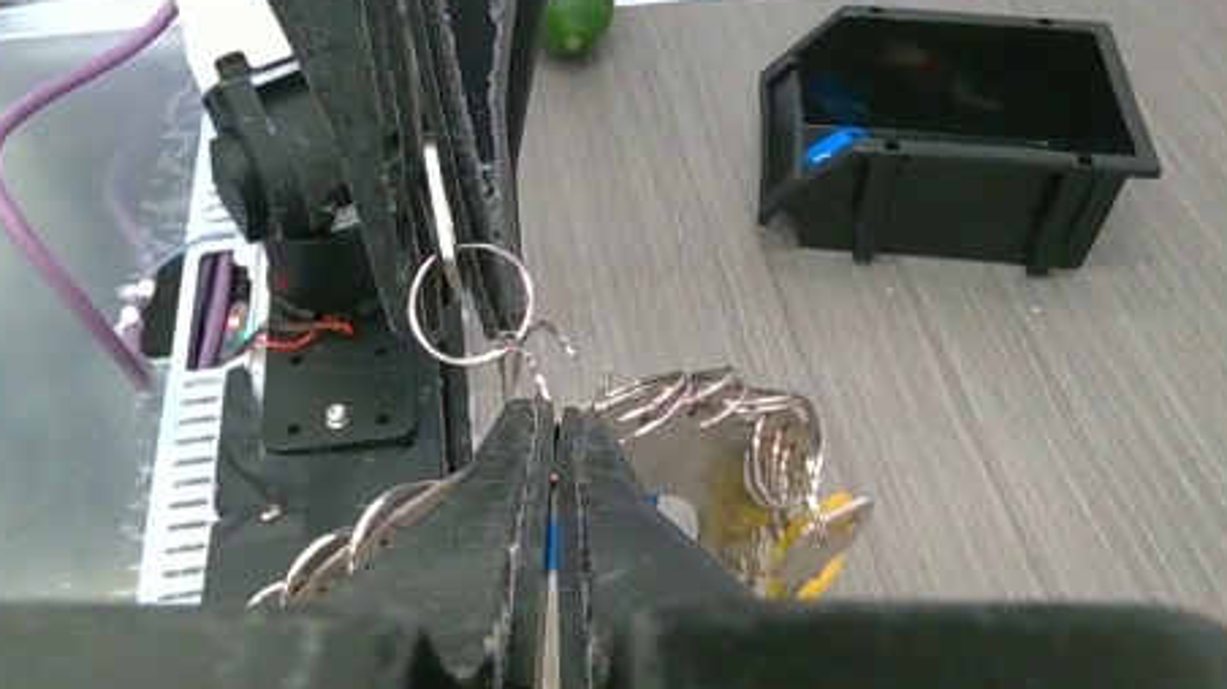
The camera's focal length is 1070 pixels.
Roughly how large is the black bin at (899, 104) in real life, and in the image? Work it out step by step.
Physical span ~ 18.8 cm
Edges: (764, 127), (1154, 153)
Span in the image = sqrt((1154 - 764)**2 + (153 - 127)**2) = 391 px
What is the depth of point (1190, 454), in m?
0.47
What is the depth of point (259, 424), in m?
0.48
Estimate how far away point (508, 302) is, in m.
0.17
